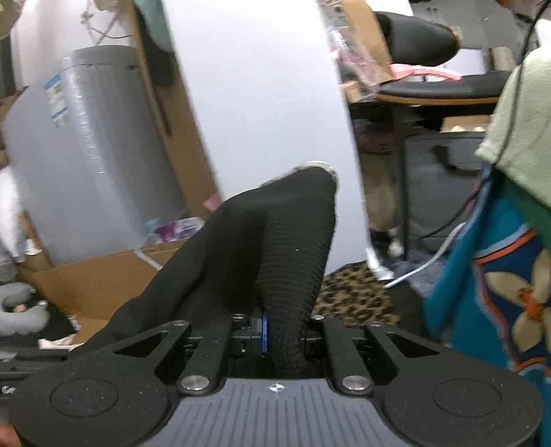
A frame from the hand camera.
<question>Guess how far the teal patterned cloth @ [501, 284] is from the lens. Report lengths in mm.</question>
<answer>216 millimeters</answer>
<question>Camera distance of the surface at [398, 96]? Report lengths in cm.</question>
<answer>48.5 centimeters</answer>
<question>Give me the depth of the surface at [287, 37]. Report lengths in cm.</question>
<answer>36.5 centimeters</answer>
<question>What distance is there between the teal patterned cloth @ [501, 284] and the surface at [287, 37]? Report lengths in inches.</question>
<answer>17.8 inches</answer>
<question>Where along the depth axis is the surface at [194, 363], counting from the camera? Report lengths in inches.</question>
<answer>2.4 inches</answer>
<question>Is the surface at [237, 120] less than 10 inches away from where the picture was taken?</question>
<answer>no</answer>
